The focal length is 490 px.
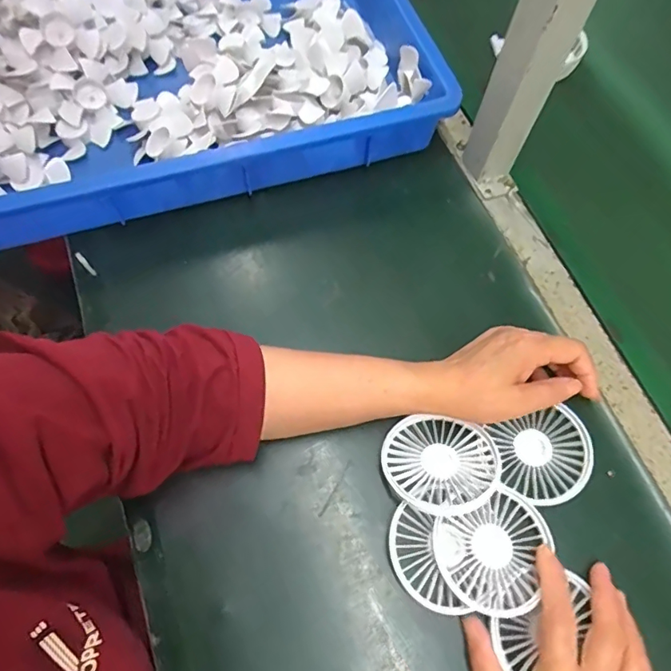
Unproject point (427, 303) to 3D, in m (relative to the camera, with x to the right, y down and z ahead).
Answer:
(0.091, -0.032, 0.480)

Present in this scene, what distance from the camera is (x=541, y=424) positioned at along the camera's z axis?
40.7cm

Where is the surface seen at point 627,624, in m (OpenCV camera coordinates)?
(0.201, 0.198, 0.336)

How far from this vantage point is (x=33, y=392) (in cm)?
24.6

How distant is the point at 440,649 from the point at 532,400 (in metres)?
0.191

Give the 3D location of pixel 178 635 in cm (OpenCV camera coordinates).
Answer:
(-11.0, 21.1, 34.4)

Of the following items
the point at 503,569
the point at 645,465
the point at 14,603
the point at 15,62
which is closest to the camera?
the point at 14,603

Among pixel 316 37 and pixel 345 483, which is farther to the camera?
pixel 316 37

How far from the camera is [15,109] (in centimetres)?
47.3

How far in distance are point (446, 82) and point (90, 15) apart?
1.211 ft

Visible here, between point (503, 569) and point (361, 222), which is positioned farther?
point (361, 222)

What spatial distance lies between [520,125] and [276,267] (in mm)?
260

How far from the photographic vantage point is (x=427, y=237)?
0.487 metres

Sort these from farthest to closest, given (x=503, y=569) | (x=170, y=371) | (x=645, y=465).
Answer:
(x=645, y=465) > (x=503, y=569) > (x=170, y=371)

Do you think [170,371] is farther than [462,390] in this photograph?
No

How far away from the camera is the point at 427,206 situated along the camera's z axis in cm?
49.9

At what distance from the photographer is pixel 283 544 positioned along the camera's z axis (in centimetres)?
37.2

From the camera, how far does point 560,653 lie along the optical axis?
1.000ft

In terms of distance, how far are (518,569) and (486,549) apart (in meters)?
0.029

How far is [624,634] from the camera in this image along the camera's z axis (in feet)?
1.075

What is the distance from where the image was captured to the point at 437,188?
505 mm

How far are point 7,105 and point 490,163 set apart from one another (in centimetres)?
47.6

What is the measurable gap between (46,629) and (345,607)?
0.656 ft
